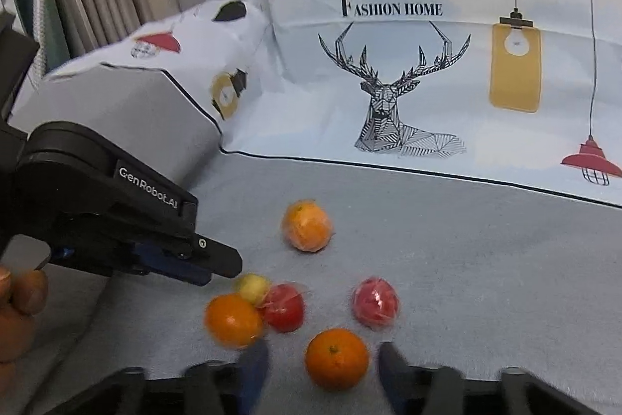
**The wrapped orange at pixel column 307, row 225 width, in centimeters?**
About 4.3 centimeters.

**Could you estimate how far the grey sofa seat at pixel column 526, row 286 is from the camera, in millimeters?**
About 245 millimeters.

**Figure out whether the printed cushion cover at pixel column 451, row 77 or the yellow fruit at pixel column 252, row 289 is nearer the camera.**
The yellow fruit.

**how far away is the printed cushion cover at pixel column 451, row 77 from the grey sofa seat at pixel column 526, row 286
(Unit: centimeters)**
About 27.2 centimeters.

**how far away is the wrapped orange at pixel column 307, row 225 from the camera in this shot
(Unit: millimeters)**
About 287 millimeters.

